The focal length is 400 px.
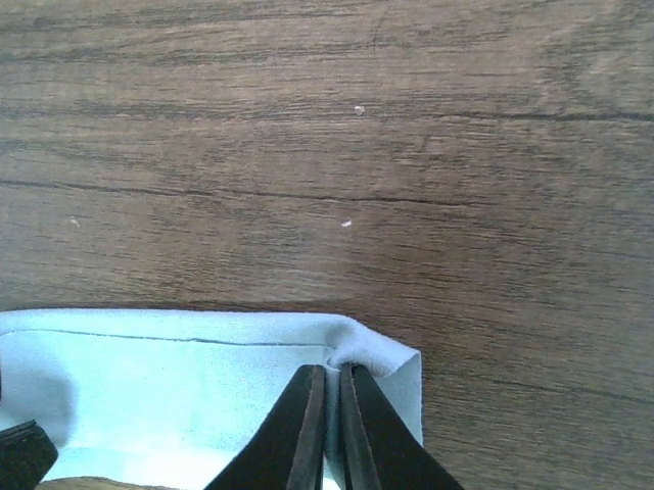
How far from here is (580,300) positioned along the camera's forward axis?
0.089 m

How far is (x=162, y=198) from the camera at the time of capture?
0.112 metres

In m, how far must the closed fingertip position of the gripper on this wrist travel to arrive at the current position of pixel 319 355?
0.010

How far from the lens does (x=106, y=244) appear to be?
0.118 m

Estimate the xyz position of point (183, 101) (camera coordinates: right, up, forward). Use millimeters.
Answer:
(-39, 39, 108)

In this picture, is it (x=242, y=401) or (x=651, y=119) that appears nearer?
(x=651, y=119)

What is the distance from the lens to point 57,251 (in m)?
0.123

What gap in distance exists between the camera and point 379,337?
9.9 cm

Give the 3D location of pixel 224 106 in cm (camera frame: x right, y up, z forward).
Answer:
(-2.7, 3.7, 10.5)

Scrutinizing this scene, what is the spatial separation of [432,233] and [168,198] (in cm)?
7.2

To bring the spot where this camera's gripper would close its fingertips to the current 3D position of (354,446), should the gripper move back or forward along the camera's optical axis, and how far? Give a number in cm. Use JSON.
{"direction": "back", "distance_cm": 2.8}

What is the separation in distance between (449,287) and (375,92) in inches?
1.97

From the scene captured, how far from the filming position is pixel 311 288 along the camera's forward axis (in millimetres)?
104

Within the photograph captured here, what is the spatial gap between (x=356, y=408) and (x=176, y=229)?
2.79 inches

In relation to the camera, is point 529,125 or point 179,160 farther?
point 179,160

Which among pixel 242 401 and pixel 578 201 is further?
pixel 242 401

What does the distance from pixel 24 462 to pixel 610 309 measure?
153 millimetres

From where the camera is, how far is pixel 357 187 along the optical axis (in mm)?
99

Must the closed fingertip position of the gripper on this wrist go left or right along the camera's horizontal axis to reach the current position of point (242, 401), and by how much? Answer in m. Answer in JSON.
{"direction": "left", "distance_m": 0.024}

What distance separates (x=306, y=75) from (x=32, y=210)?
0.315 feet

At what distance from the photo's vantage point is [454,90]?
91mm

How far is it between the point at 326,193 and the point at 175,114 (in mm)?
48

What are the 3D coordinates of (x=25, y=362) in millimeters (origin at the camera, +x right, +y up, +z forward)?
(-93, -37, 122)

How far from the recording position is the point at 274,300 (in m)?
0.107

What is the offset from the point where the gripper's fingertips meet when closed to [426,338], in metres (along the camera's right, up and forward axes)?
(0.023, 0.011, 0.003)
